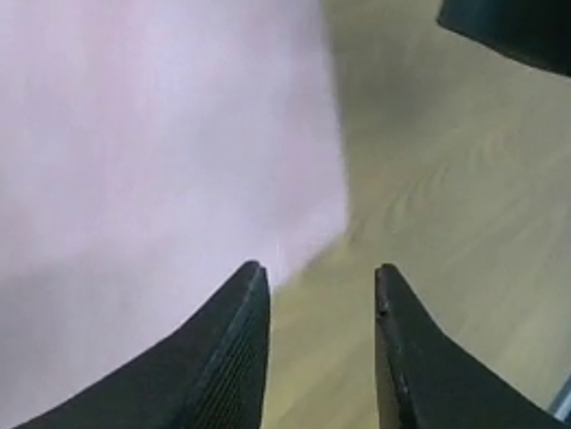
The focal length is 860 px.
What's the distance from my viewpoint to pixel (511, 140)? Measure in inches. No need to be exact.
20 inches
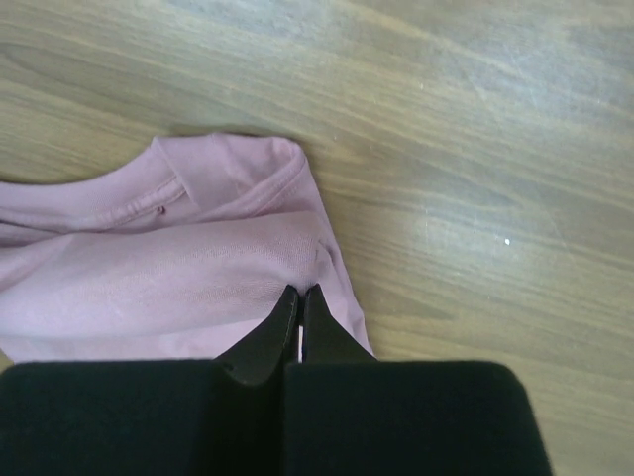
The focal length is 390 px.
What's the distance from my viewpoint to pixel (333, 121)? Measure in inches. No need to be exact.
7 inches
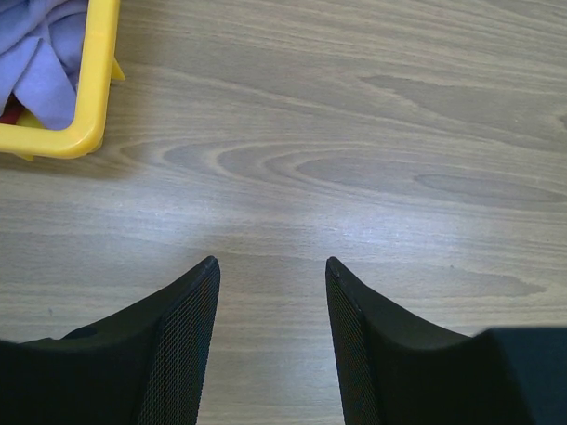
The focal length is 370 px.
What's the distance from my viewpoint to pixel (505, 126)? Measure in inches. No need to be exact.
12 inches
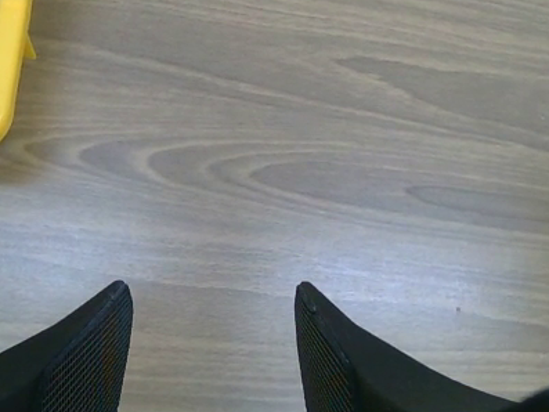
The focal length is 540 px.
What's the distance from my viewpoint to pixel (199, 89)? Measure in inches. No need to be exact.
12 inches
